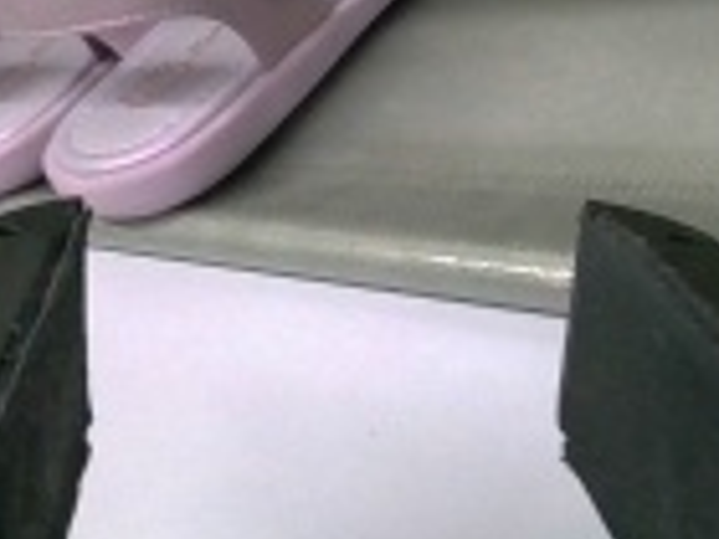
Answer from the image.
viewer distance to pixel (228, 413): 19.7cm
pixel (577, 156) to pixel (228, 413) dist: 7.5cm
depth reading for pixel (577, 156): 19.6cm
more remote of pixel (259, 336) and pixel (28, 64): Pixel (28, 64)
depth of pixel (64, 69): 26.7cm
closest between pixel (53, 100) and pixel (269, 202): Pixel (269, 202)
